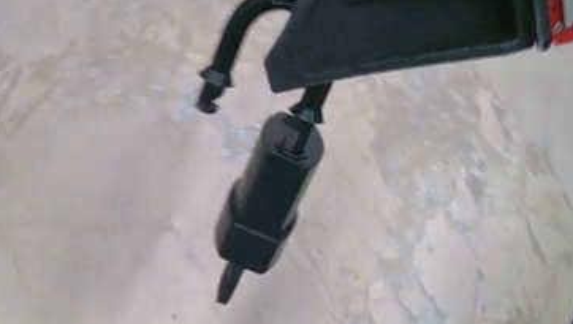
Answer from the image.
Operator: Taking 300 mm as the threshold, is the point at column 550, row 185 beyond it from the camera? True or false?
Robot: True.
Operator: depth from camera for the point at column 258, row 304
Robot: 379 mm.
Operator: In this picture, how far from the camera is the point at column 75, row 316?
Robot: 334 mm.
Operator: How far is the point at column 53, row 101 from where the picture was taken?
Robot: 384 mm.
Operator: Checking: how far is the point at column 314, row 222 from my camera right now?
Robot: 417 mm.
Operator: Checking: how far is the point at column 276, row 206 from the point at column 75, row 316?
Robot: 145 mm.
